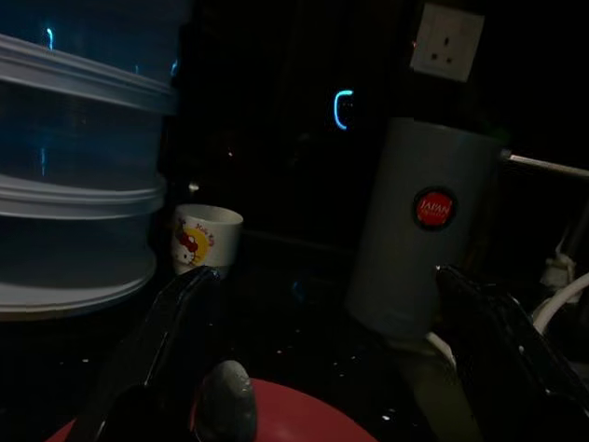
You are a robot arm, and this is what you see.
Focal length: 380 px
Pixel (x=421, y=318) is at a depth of 43.1 cm.
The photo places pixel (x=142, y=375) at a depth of 6.5 cm.
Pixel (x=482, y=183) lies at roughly 40.6 cm from the camera.
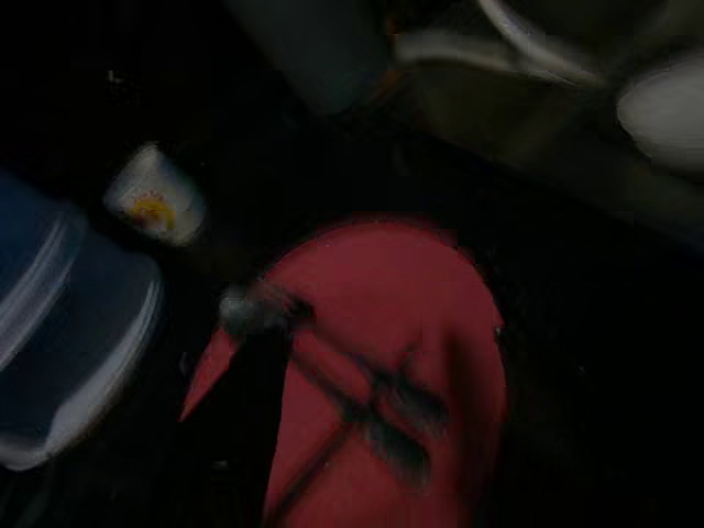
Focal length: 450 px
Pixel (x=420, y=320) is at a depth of 24.1 cm.
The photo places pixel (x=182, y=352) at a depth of 35.7 cm.
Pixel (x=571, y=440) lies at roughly 7.1 cm from the camera.
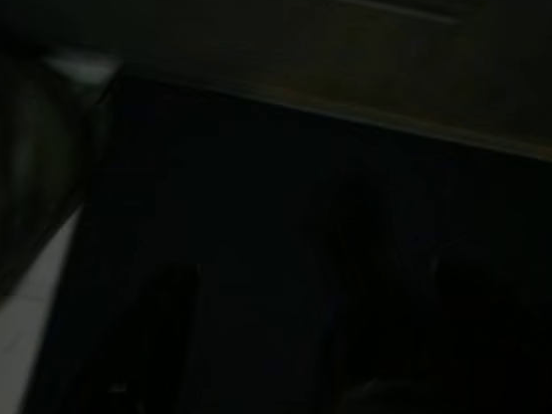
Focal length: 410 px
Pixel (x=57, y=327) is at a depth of 63.0 cm.
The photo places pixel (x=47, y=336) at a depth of 62.9 cm.
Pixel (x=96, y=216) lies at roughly 65.4 cm from the camera.
